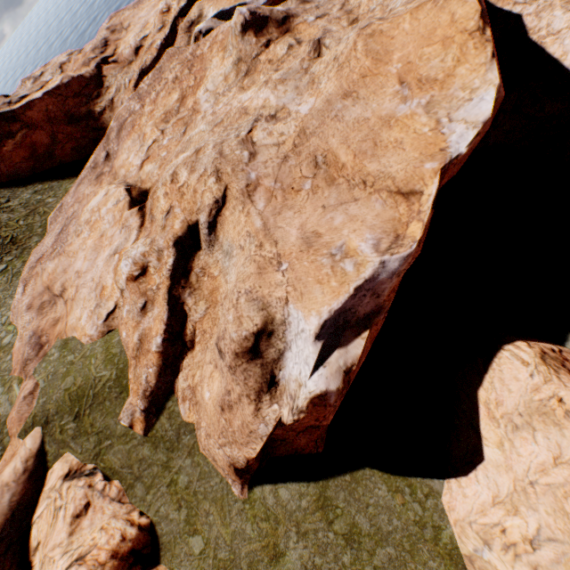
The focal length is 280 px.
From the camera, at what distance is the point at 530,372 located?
12617mm

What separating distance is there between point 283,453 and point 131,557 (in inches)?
335

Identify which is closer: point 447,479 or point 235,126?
point 447,479

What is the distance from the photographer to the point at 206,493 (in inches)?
585

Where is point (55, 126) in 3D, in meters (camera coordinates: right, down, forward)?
(-29.60, -20.52, 36.78)

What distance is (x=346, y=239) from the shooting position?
13172mm

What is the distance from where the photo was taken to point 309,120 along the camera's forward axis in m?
17.9

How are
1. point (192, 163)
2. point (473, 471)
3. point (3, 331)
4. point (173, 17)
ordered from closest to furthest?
point (473, 471)
point (192, 163)
point (3, 331)
point (173, 17)

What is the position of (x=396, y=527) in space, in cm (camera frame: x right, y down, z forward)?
(491, 1067, 1253)

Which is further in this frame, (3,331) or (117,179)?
(117,179)

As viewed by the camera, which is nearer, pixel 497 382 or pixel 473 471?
pixel 473 471

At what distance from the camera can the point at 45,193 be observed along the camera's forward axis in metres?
34.1

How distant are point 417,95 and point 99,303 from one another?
2411 cm

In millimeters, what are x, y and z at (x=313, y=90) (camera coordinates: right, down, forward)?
(1922, -12920, 18922)

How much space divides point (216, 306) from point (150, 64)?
4104cm

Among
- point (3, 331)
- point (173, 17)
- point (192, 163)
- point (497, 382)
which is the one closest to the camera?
point (497, 382)

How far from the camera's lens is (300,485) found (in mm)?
13984

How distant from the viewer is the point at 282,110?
63.6 ft

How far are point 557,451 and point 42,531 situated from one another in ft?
79.7

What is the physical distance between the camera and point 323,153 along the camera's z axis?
55.1ft

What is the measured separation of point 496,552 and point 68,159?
5375 centimetres

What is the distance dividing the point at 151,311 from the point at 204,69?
2563 cm

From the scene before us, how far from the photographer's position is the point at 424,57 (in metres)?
15.2
